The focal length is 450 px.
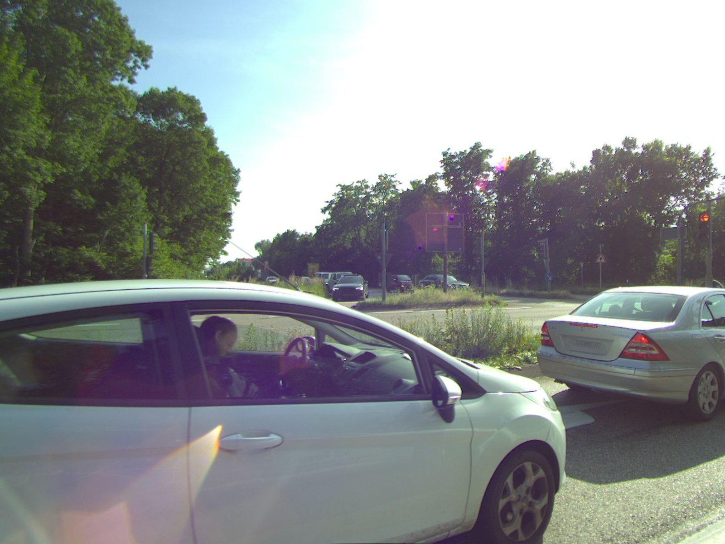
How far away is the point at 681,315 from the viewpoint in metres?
4.68

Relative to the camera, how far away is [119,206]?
40.3 m

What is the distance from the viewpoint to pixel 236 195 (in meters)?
80.9

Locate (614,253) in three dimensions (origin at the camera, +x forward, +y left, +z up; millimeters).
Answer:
(48564, -28164, 1984)

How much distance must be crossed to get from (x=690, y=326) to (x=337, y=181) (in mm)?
68917

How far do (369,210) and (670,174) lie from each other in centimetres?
3811

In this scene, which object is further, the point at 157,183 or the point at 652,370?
the point at 157,183

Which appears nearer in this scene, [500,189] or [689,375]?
[689,375]

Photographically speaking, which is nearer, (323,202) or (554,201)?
(554,201)

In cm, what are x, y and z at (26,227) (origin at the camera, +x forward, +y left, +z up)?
(3514, 2531, 323)

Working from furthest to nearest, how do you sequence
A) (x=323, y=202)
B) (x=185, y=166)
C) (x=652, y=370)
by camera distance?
(x=323, y=202) → (x=185, y=166) → (x=652, y=370)

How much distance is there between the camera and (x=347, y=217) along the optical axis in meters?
66.9

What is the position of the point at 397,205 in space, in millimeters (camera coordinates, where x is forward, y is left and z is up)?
(62920, -5040, 9066)

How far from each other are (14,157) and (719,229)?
205ft

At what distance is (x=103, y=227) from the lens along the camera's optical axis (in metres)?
38.1

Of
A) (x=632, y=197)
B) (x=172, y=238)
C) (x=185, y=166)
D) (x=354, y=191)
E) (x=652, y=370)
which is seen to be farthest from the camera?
(x=354, y=191)

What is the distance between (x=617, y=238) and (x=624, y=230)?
103 centimetres

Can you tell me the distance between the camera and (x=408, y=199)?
54067mm

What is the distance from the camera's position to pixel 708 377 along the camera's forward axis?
15.7 ft

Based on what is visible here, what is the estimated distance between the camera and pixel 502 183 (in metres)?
46.9

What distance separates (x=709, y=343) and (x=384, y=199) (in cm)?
6142

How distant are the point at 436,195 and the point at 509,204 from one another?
8.10m

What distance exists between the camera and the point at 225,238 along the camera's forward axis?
80.7 meters
